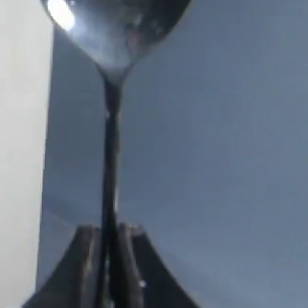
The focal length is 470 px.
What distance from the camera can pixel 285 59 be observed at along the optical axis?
71.0cm

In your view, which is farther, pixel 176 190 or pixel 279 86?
pixel 176 190

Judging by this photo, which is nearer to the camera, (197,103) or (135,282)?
(135,282)

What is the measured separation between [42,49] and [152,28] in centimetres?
40.0

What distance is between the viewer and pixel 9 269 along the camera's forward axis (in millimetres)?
638

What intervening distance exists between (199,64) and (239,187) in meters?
0.231

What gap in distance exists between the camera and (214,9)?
719 mm

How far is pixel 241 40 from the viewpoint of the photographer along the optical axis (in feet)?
2.373

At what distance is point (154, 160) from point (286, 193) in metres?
0.237

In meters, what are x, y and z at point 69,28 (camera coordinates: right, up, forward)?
(-0.019, 0.028, 0.104)

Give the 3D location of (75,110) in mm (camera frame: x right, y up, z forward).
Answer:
(-156, 86, 922)

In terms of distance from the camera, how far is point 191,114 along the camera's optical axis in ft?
2.677

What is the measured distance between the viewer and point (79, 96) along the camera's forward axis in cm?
90.4

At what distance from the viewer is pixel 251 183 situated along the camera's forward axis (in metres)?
0.831

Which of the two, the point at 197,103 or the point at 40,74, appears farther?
the point at 197,103

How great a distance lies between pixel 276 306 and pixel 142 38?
3.044ft

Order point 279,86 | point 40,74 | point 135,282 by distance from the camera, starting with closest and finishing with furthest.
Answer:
point 135,282
point 40,74
point 279,86

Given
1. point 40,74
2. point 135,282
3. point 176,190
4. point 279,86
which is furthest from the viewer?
point 176,190

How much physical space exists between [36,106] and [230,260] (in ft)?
1.847

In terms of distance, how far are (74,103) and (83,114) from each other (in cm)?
2.9

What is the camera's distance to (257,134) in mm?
784

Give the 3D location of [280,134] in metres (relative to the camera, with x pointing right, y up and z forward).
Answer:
(0.199, 0.032, 0.768)

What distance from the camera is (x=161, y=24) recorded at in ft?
0.350
